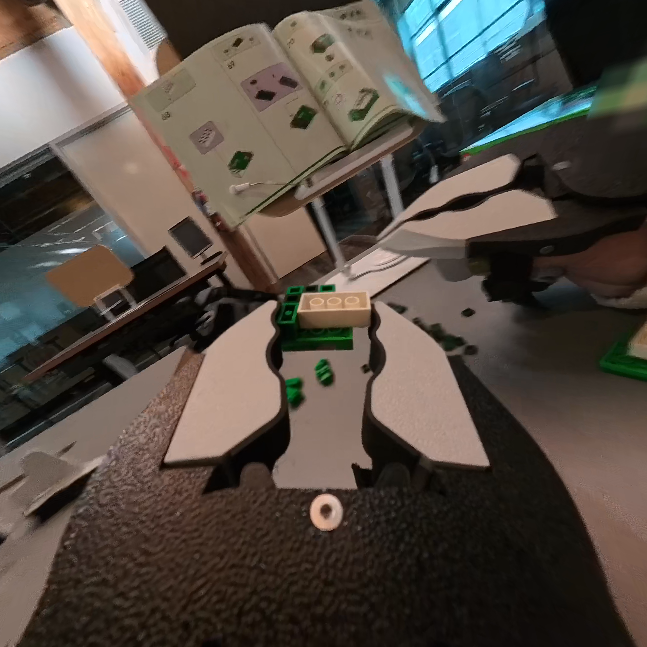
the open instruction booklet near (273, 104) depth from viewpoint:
321 mm
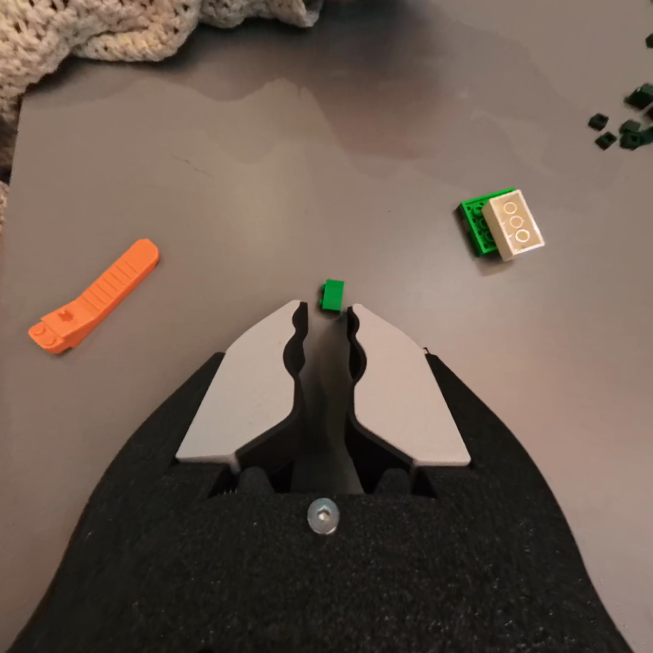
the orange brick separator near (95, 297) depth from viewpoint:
144 mm
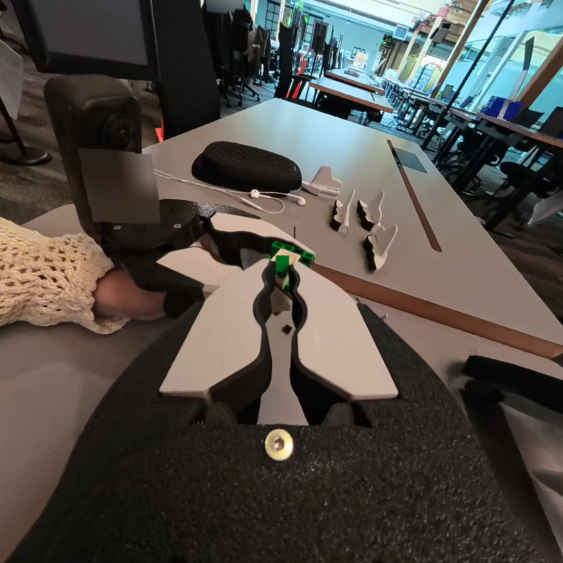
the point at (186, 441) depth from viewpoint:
49 mm
